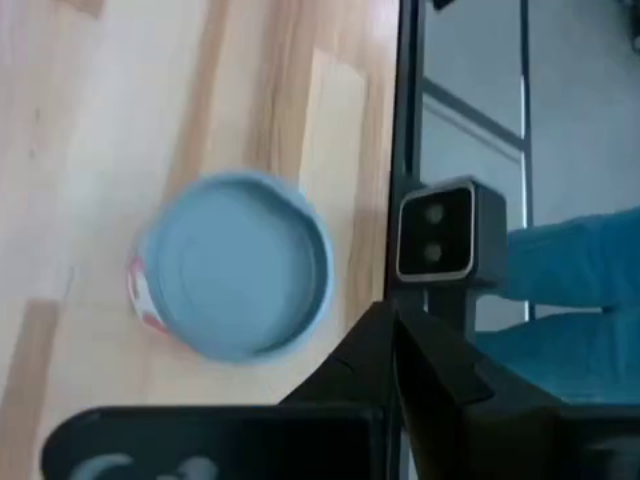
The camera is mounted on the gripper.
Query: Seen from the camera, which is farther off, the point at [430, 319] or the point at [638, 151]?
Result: The point at [638, 151]
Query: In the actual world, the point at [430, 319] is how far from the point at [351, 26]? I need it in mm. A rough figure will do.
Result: 195 mm
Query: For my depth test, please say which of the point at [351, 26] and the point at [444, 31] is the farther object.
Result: The point at [444, 31]
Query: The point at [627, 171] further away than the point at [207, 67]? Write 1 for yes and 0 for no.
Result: 1
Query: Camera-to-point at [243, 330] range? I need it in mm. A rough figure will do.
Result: 143 mm
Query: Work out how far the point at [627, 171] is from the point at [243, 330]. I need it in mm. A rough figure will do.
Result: 2796 mm
